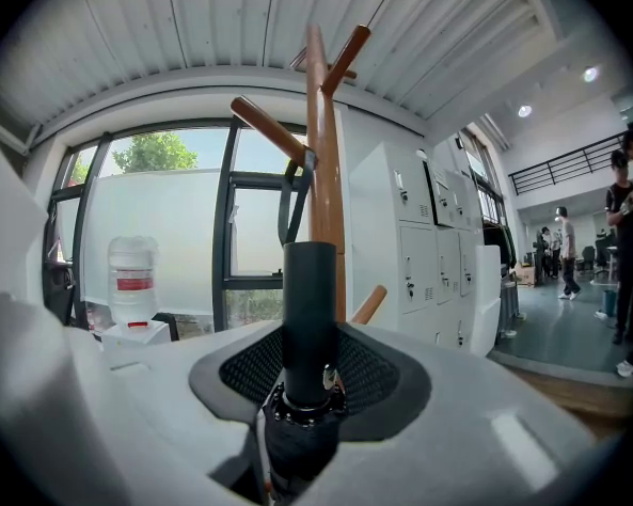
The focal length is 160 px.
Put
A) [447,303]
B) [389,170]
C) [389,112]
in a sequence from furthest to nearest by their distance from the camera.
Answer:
[389,112] → [447,303] → [389,170]

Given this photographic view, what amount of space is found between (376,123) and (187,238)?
6.619 feet

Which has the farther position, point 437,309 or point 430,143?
point 430,143

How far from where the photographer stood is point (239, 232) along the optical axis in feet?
3.862

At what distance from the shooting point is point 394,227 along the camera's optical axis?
70.2cm

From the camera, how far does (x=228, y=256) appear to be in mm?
1124

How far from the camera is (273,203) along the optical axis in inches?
49.27

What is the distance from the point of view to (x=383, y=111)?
123.5 cm

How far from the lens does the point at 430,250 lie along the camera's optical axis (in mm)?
759

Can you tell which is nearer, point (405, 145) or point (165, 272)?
point (165, 272)

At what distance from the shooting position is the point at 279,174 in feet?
4.059

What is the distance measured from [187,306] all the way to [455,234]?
6.545ft

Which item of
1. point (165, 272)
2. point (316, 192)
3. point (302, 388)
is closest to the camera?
point (302, 388)

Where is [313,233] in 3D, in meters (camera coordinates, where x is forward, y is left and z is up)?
(0.134, 0.003, 0.017)

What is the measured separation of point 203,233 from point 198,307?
59.5 centimetres

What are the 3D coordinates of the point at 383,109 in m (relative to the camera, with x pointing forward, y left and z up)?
(1.216, -0.687, 1.434)

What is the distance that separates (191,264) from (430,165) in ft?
5.921

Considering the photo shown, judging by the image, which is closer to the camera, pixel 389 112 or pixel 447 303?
pixel 447 303

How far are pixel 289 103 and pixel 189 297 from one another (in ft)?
5.979

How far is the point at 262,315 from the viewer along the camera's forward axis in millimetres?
1212

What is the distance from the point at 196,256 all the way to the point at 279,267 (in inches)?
26.06

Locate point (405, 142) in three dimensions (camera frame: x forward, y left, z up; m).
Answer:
(1.380, -0.951, 1.163)

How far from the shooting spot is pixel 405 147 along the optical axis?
1367 mm
